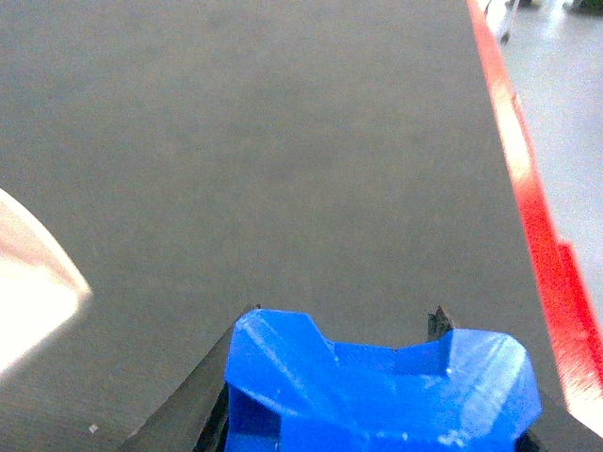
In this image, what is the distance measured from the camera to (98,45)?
0.574m

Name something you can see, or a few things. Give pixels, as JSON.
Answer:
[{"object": "tray", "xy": [28, 283]}]

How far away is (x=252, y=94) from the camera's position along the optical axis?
491 mm

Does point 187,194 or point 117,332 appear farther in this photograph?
point 187,194

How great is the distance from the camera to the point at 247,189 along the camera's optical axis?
0.363 metres

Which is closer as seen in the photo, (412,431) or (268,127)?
(412,431)

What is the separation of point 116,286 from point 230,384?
0.258 metres

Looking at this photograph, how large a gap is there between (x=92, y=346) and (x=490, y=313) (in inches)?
11.21

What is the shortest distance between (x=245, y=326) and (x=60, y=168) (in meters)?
0.400

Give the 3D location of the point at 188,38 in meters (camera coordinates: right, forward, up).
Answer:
(-0.193, 0.603, 0.316)

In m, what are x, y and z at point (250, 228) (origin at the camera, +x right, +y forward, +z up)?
(-0.051, 0.329, 0.005)

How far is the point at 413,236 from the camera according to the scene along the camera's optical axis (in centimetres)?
33.1

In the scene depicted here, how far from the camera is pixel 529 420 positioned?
0.062m

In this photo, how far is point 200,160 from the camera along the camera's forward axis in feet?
1.290

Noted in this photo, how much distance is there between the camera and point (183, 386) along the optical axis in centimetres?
6.9

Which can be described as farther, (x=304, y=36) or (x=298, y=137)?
(x=304, y=36)

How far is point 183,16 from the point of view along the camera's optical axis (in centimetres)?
66.1

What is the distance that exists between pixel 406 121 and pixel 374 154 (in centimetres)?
8.4
